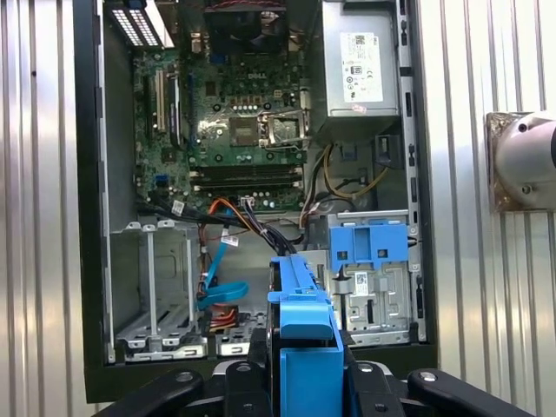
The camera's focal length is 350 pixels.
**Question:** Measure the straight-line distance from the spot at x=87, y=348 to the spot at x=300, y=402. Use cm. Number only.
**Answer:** 30.1

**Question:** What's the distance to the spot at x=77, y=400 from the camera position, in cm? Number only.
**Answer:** 49.9

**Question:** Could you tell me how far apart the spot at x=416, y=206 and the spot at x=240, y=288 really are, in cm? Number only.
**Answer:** 20.6

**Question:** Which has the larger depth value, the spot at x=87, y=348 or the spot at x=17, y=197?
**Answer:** spot at x=17, y=197

